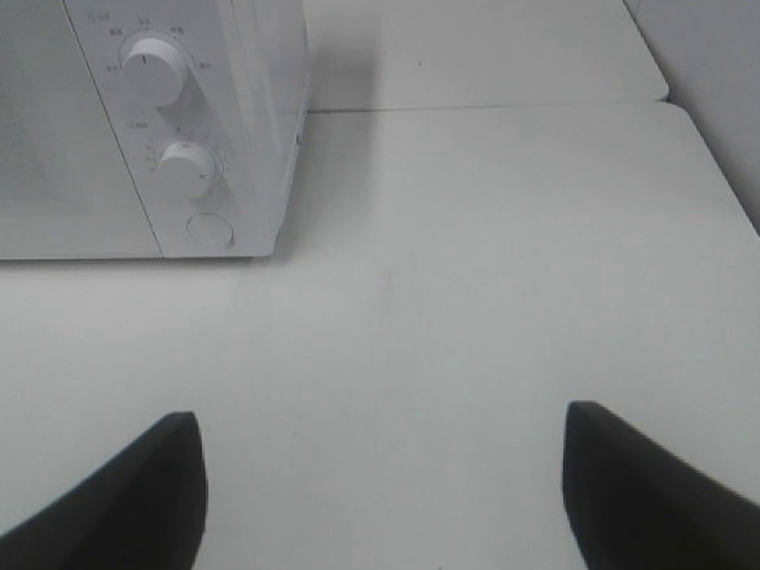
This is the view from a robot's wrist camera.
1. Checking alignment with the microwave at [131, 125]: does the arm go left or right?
left
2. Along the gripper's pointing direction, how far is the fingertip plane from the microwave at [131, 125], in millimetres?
362
